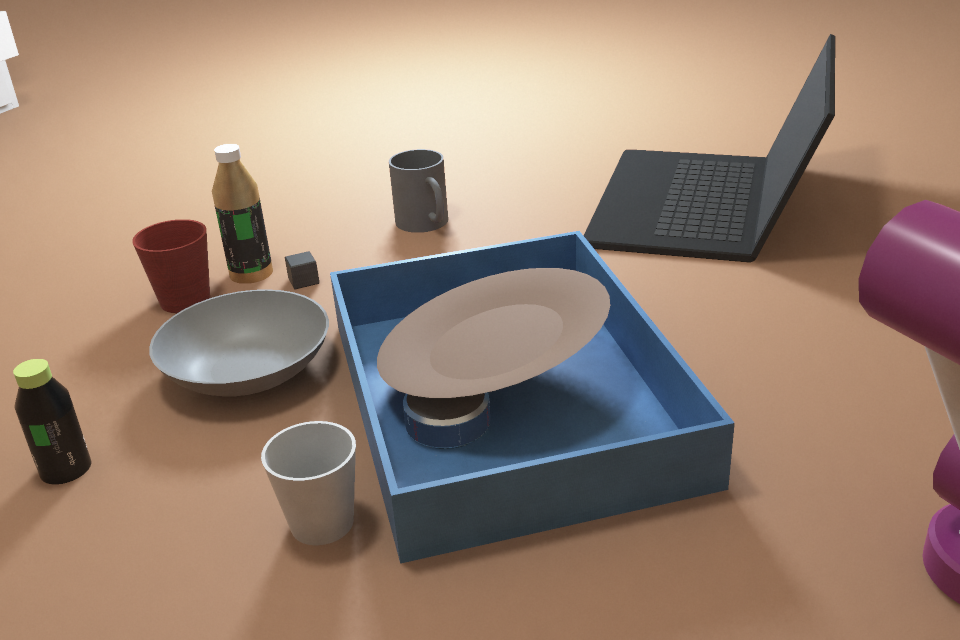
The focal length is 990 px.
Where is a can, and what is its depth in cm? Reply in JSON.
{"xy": [446, 419], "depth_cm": 94.1}
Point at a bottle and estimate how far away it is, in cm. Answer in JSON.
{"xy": [240, 218], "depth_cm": 123.1}
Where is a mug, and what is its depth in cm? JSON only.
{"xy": [418, 190], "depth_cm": 134.6}
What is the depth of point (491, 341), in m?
1.025
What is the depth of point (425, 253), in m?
1.323
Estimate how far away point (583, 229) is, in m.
1.358
